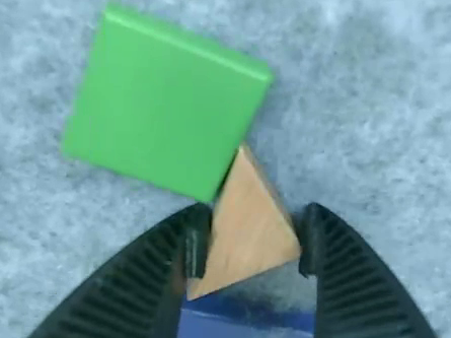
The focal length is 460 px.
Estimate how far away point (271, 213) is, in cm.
10.5
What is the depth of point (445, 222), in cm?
12.0
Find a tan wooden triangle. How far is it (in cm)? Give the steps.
Pixel: (242, 239)
Endpoints: (213, 220), (299, 250)
Apparent size = sqrt((299 - 213)**2 + (250 - 220)**2) = 91 px
True size ~ 2.2 cm
Distance from the camera = focal length * true size / apparent size = 460 * 2.2 / 91 = 11.1 cm
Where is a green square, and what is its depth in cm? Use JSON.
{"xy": [165, 103], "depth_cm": 9.5}
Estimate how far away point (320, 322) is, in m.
0.085
